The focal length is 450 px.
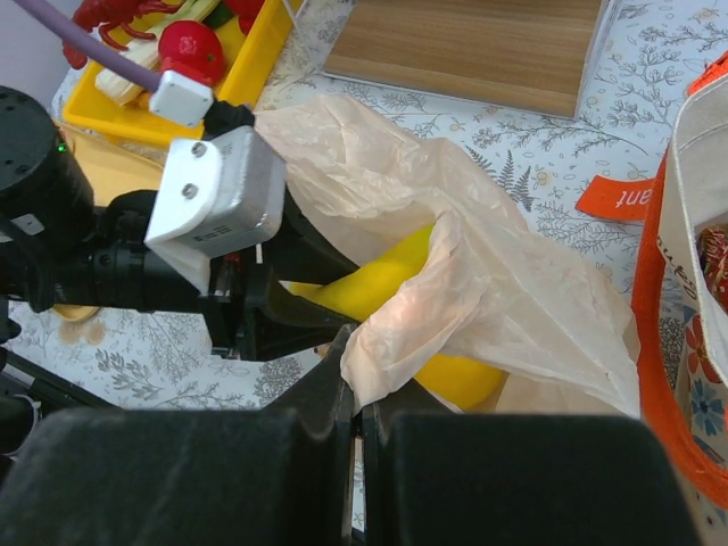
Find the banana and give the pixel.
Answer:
[381,283]

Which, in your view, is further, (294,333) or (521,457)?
(294,333)

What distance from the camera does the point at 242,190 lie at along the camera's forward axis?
0.161 metres

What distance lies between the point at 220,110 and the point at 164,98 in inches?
0.80

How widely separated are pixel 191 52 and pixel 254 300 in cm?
46.3

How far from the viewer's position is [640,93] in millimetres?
423

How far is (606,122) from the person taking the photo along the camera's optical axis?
0.425m

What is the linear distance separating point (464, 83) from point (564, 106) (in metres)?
0.105

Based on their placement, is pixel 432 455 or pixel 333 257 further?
pixel 333 257

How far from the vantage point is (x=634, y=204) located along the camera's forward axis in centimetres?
36.8

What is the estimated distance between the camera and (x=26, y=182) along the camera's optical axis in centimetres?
16.8

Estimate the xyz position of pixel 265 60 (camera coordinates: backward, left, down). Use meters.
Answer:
(-0.546, 0.122, -0.267)

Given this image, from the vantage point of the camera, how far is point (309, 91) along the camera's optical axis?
1.778 ft

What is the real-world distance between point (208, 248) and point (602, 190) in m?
0.359

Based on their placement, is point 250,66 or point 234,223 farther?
point 250,66

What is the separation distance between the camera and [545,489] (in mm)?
31

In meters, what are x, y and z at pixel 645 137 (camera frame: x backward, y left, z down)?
(-0.410, -0.261, -0.131)

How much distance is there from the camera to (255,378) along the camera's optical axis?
45.0 centimetres
